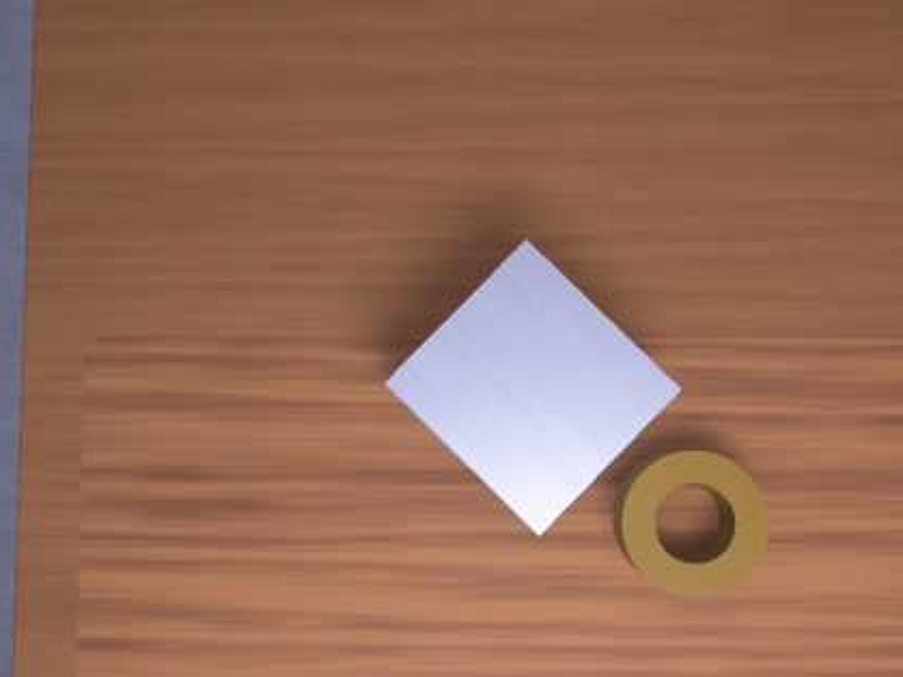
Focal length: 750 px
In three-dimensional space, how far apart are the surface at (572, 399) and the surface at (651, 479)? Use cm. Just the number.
5
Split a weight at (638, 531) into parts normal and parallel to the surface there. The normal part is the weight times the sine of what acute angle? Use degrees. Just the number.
90
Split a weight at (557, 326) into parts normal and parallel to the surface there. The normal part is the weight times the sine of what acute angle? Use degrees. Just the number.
90
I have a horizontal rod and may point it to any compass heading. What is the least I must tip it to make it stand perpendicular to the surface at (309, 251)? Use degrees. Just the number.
90
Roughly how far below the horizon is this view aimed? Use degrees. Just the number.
82
